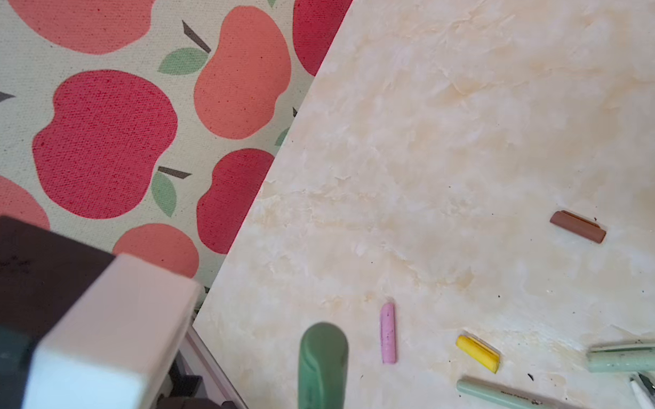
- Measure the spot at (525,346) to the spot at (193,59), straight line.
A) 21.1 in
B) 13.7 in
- A)
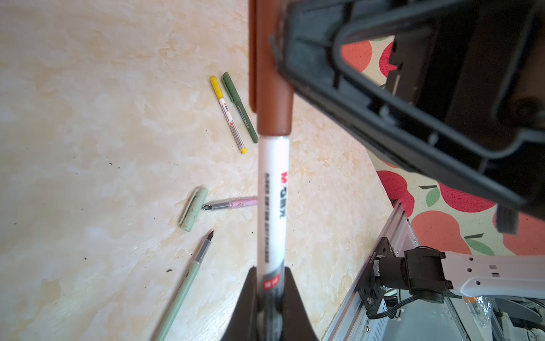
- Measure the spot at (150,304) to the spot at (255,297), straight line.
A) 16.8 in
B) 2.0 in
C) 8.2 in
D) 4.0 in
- C)
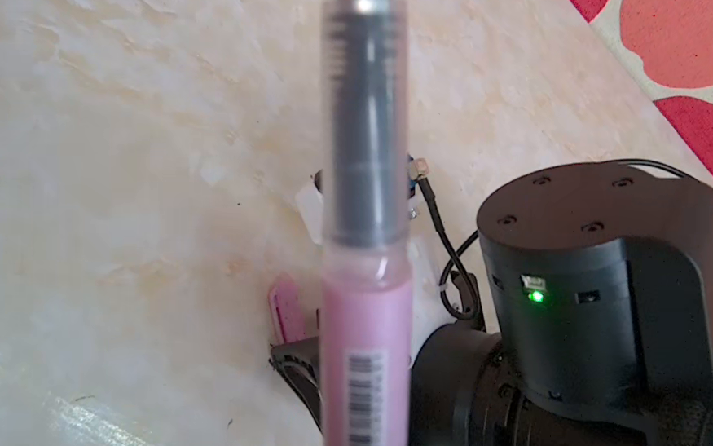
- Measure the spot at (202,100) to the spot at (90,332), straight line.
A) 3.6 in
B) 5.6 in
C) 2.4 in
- B)
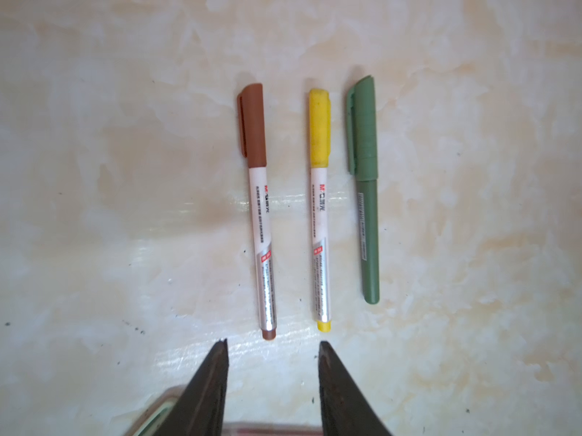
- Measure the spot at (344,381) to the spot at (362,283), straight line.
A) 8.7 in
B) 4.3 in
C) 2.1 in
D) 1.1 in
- B)
